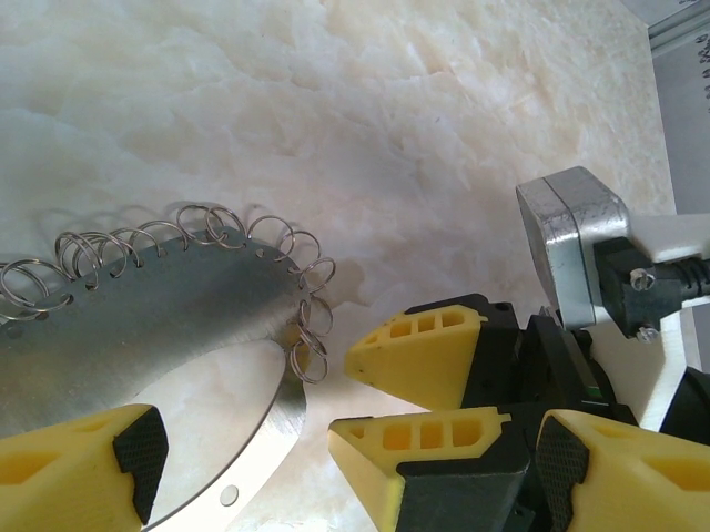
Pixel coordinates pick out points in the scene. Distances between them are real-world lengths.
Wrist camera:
Prompt: Work out how far pixel column 484, row 65 is from pixel column 36, row 303.
Response: 36.2 centimeters.

Prompt: Compare the depth of pixel column 113, row 461 and pixel column 42, row 336; which is closer to the camera?
Response: Pixel column 113, row 461.

Prompt: Is it pixel column 484, row 65 or pixel column 94, row 357 that's closer to the camera?
Response: Pixel column 94, row 357.

Prompt: Does pixel column 256, row 191 lie beyond 12 centimeters of the camera? (Y/N)
Response: Y.

Prompt: what depth is pixel column 468, row 340 at
Response: 18.6 centimeters.

Prompt: Next, the distance between pixel column 113, row 461 and pixel column 42, row 336.
Response: 11.0 centimeters.

Prompt: How far away does pixel column 36, row 303 sit from the point where this was shot?
Response: 16.1 centimeters.

Prompt: In three-dimensional space, how far apart are pixel column 94, row 357 and pixel column 468, row 340?
Response: 15.1 centimeters.

